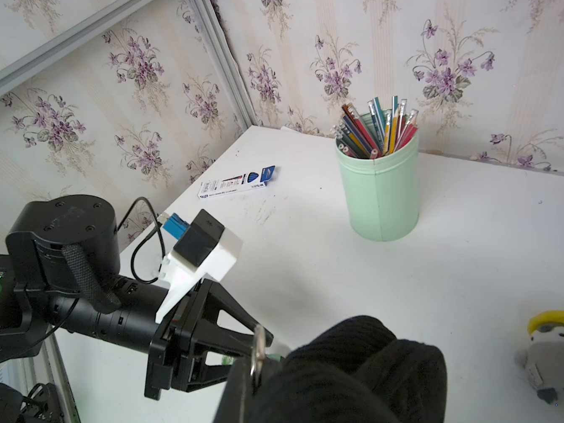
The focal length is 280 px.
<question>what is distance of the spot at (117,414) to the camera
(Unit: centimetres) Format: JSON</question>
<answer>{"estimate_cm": 40.1}</answer>
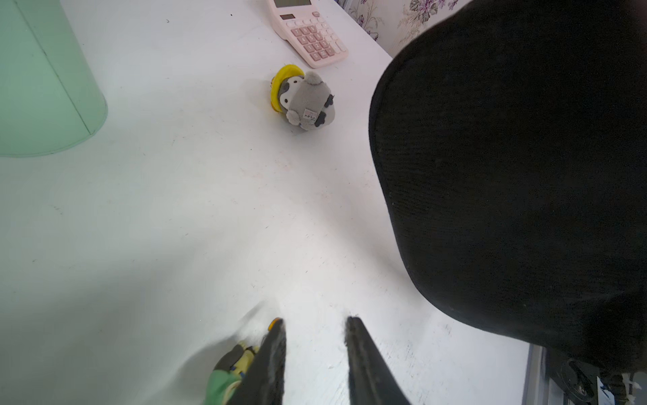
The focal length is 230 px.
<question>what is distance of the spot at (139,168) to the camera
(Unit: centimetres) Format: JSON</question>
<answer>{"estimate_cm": 21.5}</answer>
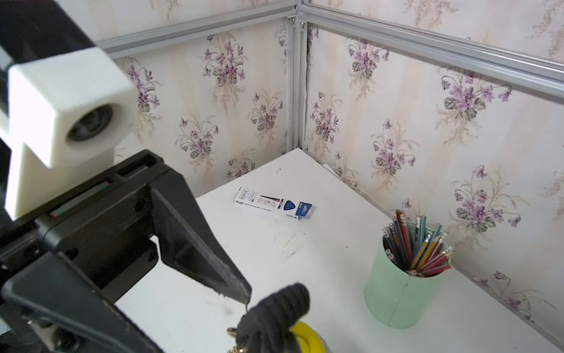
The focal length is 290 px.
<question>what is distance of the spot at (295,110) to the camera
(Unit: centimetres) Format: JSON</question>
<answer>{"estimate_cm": 89.7}</answer>
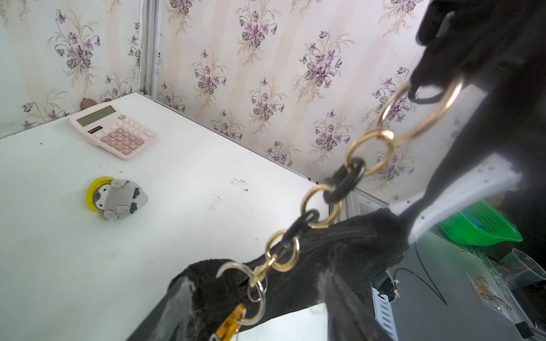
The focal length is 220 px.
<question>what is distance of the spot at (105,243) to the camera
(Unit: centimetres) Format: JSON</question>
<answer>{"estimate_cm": 33.5}</answer>
